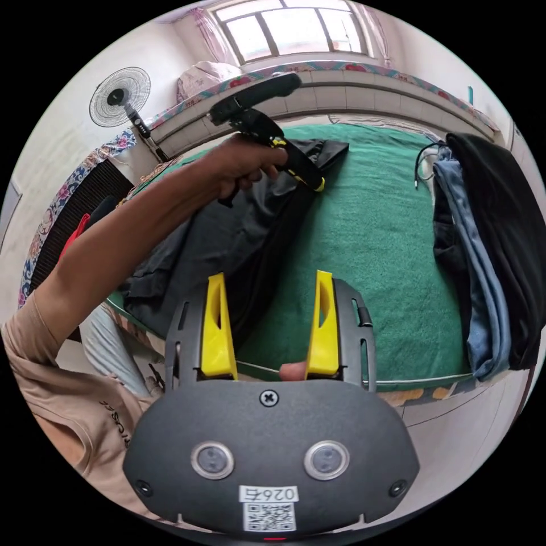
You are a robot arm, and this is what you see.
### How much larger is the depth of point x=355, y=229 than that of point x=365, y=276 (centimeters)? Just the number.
4.4

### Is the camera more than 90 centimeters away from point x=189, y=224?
No.

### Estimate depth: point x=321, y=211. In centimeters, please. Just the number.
35.1

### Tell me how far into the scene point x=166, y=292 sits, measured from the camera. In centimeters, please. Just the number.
37.5

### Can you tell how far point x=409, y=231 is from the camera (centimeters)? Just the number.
26.7

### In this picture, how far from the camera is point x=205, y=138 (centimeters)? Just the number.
148.2

